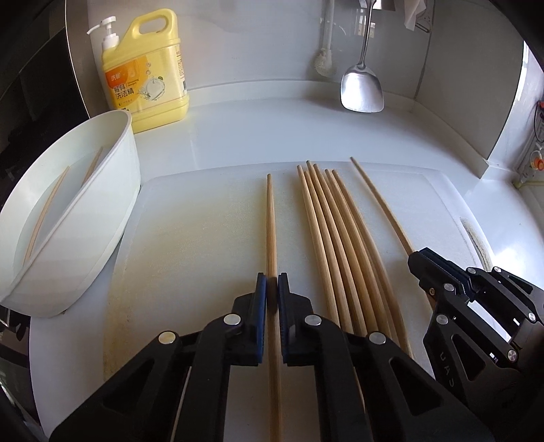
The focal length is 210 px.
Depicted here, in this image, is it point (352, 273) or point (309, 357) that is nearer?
point (309, 357)

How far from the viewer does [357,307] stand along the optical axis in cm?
11.4

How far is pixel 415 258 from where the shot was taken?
125 millimetres

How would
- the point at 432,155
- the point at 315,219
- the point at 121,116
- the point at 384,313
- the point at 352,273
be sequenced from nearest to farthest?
the point at 384,313, the point at 352,273, the point at 315,219, the point at 121,116, the point at 432,155

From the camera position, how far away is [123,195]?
0.488ft

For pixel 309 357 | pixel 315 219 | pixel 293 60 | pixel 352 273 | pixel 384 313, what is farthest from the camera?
pixel 293 60

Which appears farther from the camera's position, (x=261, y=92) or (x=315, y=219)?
(x=261, y=92)

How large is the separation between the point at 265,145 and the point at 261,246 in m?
0.149

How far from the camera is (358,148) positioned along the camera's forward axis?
0.818 ft

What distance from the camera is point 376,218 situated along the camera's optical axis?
0.165 meters

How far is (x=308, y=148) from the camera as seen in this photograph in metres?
0.241

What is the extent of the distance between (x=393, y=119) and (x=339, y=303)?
409 millimetres

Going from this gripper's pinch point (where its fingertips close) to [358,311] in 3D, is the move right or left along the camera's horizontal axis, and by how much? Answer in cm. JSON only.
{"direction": "right", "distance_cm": 5.3}

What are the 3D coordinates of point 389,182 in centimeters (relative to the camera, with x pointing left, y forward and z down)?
(-12.6, 19.6, -4.9)

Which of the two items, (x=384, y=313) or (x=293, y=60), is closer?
(x=384, y=313)

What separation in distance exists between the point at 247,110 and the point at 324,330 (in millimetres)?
354

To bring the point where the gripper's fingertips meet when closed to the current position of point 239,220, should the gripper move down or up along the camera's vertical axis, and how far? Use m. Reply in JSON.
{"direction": "up", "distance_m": 0.040}

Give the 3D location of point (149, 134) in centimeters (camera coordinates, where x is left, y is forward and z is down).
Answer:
(21.2, 28.8, -16.1)

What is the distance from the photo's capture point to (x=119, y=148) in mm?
127

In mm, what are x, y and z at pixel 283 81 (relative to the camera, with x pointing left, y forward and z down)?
(-22, 341, -290)

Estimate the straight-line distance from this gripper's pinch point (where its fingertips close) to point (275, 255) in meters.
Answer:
0.020

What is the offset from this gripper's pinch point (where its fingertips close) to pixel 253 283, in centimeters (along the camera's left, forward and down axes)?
(1.2, 0.2, 0.1)

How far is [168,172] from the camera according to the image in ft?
0.704

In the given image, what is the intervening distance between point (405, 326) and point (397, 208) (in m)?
0.111

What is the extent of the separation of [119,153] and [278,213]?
0.474 ft

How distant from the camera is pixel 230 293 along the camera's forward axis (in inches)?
5.03

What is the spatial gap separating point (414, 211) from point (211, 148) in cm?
24.5
